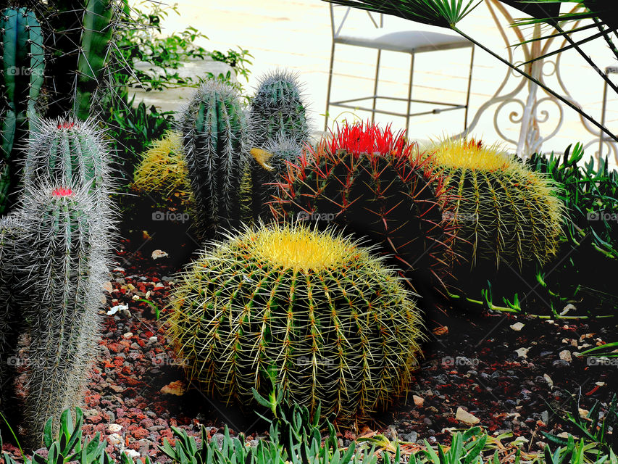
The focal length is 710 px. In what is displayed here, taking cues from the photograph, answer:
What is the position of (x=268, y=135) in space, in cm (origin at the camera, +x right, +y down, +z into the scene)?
(-19, -46, 335)

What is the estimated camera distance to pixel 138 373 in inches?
94.3

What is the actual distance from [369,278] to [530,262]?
108 centimetres

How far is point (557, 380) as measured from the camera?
2.45m

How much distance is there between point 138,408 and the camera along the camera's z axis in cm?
221

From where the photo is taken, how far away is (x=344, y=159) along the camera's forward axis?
7.85 feet

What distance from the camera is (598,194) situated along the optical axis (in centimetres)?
328

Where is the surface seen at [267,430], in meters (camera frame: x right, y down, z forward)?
(-0.12, 0.58, 2.08)

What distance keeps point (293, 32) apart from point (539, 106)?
3.43 metres

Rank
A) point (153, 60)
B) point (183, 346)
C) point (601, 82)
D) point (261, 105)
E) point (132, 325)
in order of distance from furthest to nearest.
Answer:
point (601, 82) > point (153, 60) > point (261, 105) > point (132, 325) > point (183, 346)

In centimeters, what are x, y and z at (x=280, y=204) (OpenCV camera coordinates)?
(-10, -10, 257)

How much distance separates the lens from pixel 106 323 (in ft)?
8.72

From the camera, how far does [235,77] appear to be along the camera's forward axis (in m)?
5.51

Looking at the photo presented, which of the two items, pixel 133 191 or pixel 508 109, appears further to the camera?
pixel 508 109

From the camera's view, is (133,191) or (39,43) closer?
(39,43)

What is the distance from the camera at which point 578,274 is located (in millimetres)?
2897

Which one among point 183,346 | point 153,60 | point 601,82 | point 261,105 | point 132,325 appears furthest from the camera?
point 601,82

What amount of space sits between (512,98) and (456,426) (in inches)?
139

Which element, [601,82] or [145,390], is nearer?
[145,390]

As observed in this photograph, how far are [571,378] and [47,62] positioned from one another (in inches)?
93.0

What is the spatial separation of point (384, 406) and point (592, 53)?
27.0 feet

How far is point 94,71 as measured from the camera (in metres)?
2.89

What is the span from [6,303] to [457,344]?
1571 mm
